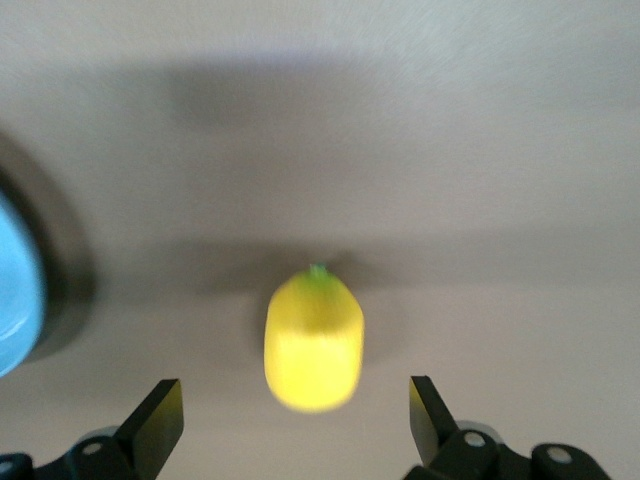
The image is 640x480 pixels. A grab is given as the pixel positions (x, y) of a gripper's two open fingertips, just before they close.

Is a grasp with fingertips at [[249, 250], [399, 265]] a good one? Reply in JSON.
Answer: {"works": false, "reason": "misses"}

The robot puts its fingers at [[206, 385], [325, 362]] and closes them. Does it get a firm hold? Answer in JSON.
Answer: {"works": false, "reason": "finger_hits_object"}

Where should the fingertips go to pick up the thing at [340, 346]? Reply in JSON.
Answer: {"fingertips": [[251, 335], [378, 344]]}

